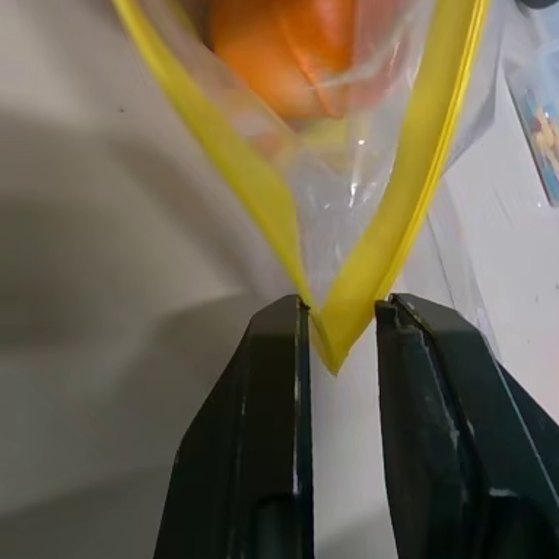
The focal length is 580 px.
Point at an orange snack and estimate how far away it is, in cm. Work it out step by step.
Position in the image: (282, 32)
Opposite edges: (210, 27), (353, 27)
Size in pixels = 353 − 210 = 143 px
Real size ≈ 3.0 cm
Distance from the camera = focal length × real size ÷ size in pixels = 580 × 3.0 ÷ 143 = 12.2 cm
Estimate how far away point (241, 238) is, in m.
0.116
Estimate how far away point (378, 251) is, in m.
0.097
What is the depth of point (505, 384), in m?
0.069
